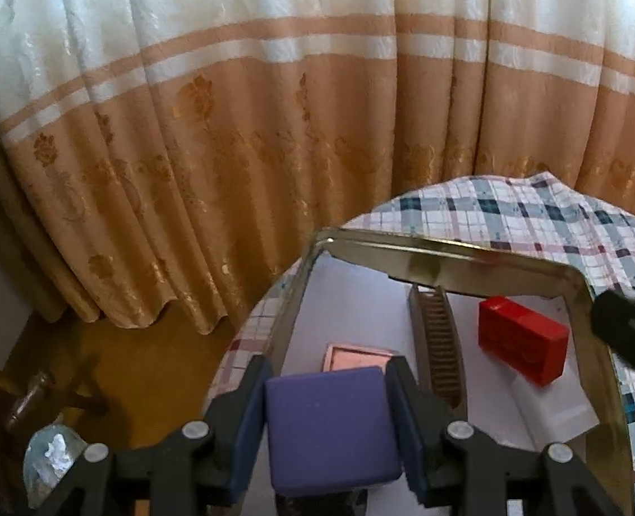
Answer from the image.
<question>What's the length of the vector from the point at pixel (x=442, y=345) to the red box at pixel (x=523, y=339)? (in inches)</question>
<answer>1.9</answer>
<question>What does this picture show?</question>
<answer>A black gripper holds a purple block over a gold-rimmed tray containing a few small objects, with a curtain behind it.</answer>
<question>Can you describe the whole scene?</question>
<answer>A black gripper is holding a purple block above a tray with a gold-coloured rim, which has a red block, a pinkish object and a brown ridged object in it. The tray sits on a checked cloth. Behind it hangs an orange-brown and cream curtain, with a brown floor visible at the lower left.</answer>
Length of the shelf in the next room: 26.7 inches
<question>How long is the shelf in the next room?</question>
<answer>26.7 inches</answer>
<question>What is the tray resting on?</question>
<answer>A checked cloth</answer>
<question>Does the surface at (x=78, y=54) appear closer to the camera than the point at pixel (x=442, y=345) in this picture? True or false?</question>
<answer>false</answer>
